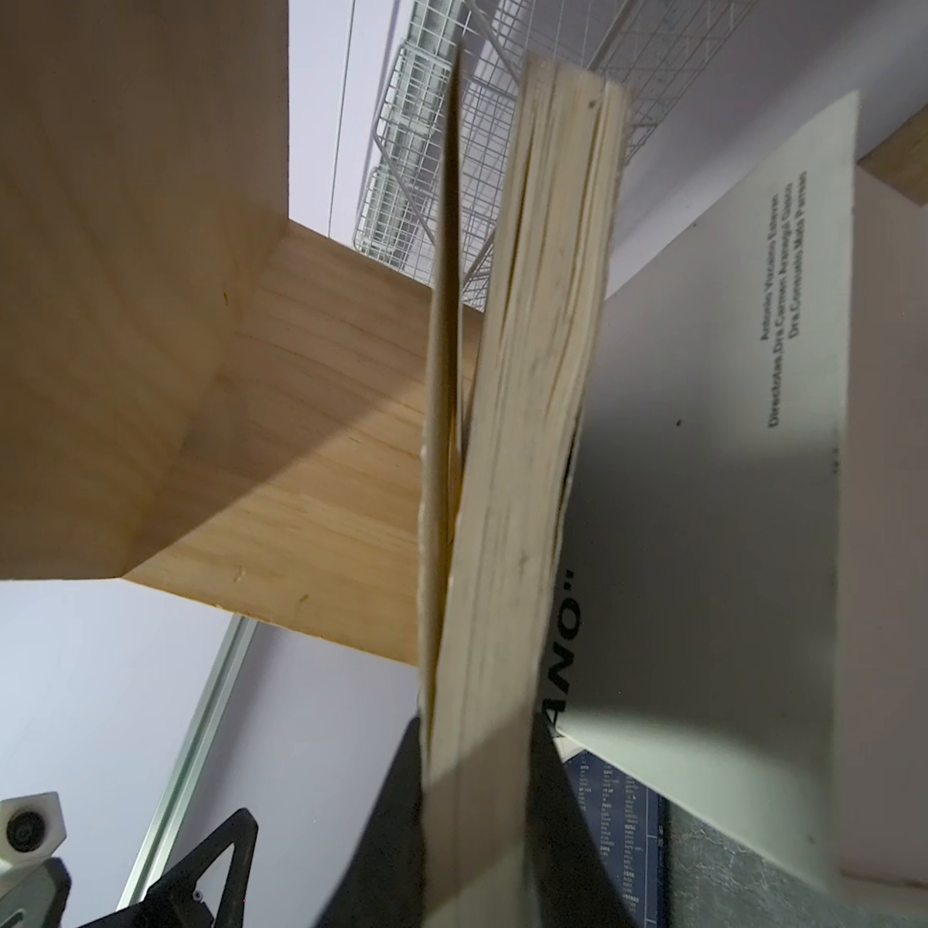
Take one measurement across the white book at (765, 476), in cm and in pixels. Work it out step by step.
True size ≈ 15.3 cm
Edges: (750, 173), (785, 869)
Apparent size = sqrt((785 - 750)^2 + (869 - 173)^2) = 697 px
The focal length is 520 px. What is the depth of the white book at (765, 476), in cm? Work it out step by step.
Distance from the camera = focal length * true size / apparent size = 520 * 15.3 / 697 = 11.4 cm
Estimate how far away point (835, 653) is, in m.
0.09
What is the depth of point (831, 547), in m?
0.09
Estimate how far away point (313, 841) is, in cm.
59.3
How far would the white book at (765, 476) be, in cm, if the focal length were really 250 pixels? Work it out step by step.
Distance from the camera = focal length * true size / apparent size = 250 * 15.3 / 697 = 5.5 cm
